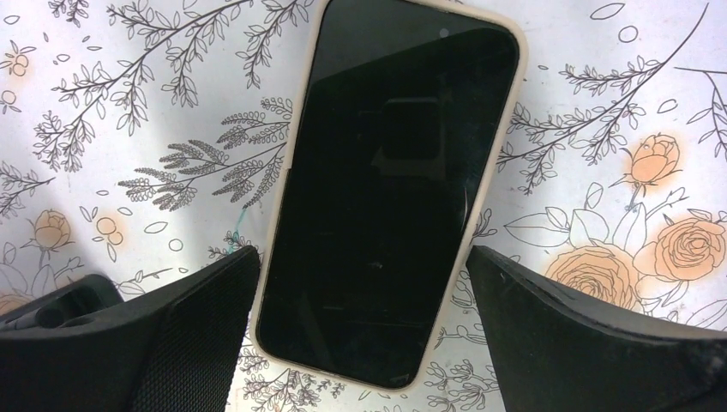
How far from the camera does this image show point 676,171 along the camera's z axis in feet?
0.459

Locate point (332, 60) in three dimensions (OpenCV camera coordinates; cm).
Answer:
(-1.2, -5.1, 12.6)

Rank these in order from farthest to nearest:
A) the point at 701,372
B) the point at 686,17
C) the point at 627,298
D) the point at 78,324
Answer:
the point at 627,298 → the point at 686,17 → the point at 78,324 → the point at 701,372

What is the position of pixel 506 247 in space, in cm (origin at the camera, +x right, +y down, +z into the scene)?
(5.7, 1.5, 15.1)

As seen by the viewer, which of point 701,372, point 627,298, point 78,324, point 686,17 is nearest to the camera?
point 701,372

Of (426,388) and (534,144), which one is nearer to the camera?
(534,144)

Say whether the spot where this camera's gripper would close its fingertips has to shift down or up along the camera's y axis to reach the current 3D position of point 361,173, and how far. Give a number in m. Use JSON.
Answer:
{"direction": "up", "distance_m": 0.031}

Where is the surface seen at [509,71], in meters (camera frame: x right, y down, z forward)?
(0.047, -0.046, 0.122)

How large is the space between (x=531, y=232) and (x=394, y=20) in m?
0.095

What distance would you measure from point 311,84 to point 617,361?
0.374 ft

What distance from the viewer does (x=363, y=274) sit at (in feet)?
0.469

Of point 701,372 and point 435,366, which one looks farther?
point 435,366

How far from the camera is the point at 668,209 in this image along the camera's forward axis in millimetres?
143

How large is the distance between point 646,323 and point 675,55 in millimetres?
112

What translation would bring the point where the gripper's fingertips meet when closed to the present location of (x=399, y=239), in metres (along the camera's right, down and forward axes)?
(0.013, -0.007, -0.011)

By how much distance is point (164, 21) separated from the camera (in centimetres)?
14.2

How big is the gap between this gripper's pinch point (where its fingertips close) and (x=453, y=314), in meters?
0.047

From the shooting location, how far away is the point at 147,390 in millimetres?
75

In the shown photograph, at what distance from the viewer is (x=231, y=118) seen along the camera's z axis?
148mm

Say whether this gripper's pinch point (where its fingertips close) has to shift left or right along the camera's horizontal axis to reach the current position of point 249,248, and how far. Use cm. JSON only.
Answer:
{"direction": "left", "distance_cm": 4.5}

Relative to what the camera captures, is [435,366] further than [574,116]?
Yes

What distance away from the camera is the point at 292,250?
143mm

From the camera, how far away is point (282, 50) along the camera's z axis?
141 millimetres

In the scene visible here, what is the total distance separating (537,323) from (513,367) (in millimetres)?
23

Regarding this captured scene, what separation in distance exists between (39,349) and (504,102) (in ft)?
0.428

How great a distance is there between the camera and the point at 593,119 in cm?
13.8

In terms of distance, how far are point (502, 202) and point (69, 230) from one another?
188mm
